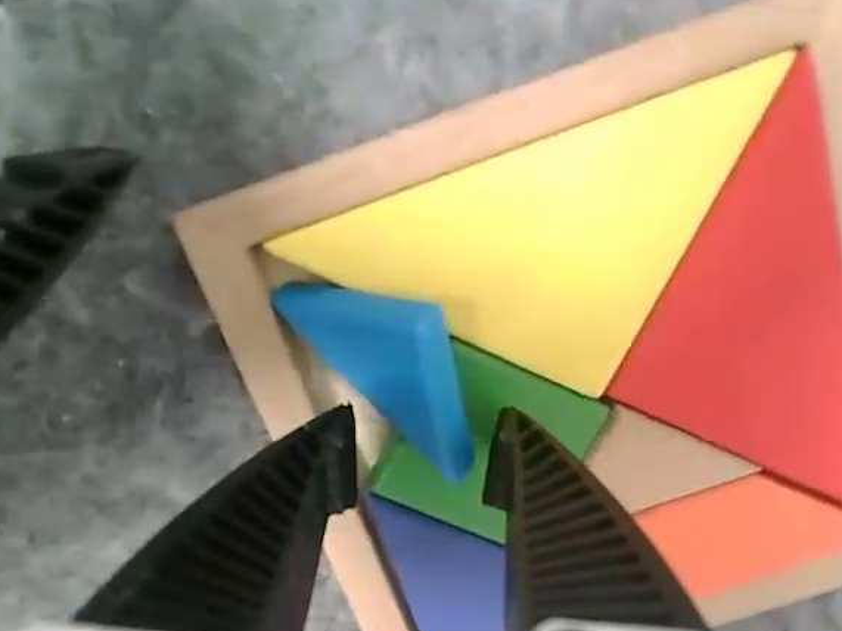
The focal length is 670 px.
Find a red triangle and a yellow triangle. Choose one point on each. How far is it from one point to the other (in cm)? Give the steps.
Red triangle: at (749, 308), depth ≈ 12.6 cm
Yellow triangle: at (543, 251), depth ≈ 12.2 cm
Gap in the image plane ≈ 4.1 cm
Depth gap = 12.6 - 12.2 = 0.4 cm
Straight-line distance = √(gap in the image plane² + depth gap²) = √(4.1² + 0.4²) = 4.1 cm
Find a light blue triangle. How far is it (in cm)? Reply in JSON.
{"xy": [382, 358], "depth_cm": 11.8}
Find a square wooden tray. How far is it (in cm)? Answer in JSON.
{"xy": [220, 251], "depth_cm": 12.2}
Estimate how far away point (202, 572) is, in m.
0.085
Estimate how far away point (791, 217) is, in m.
0.122
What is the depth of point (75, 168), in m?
0.090
